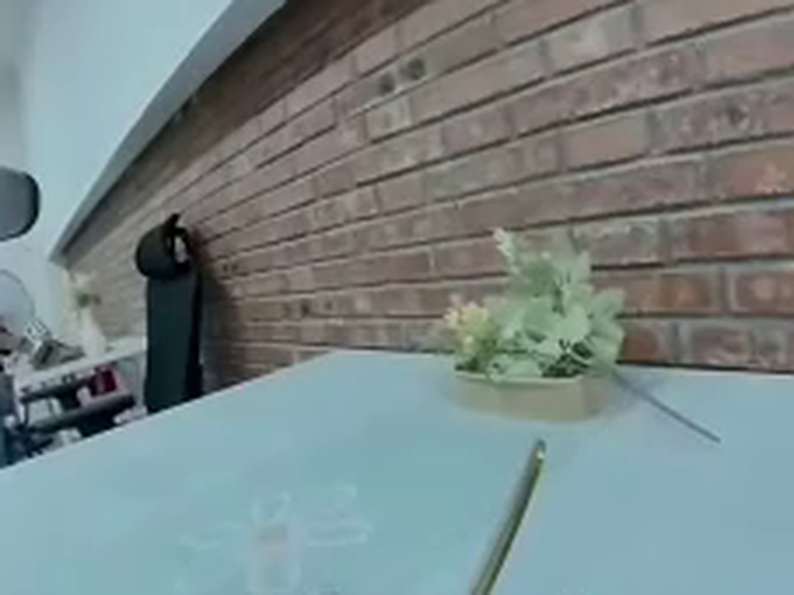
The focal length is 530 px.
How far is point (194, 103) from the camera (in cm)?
126.5
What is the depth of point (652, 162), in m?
0.535
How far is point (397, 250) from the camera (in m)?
0.853
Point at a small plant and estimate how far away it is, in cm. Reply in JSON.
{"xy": [550, 327], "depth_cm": 49.8}
